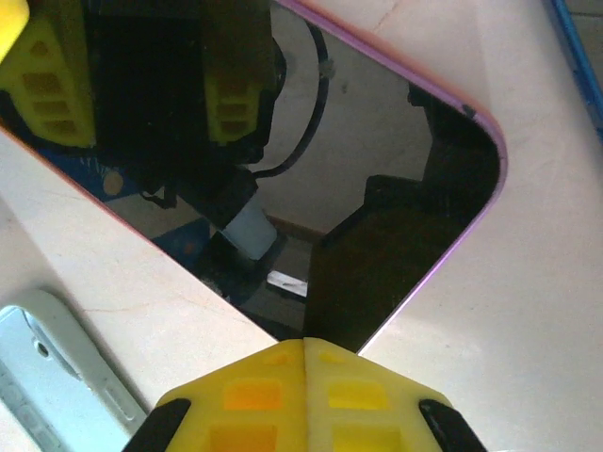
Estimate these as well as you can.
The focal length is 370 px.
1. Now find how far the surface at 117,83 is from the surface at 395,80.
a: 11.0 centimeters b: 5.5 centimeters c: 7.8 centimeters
c
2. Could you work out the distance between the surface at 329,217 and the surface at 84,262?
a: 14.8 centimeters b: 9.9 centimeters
b
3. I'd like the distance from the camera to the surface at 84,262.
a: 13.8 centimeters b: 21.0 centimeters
a
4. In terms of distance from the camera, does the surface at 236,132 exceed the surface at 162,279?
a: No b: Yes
a
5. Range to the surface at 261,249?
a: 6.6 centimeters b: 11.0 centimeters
b
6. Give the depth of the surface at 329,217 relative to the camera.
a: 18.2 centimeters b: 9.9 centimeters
b
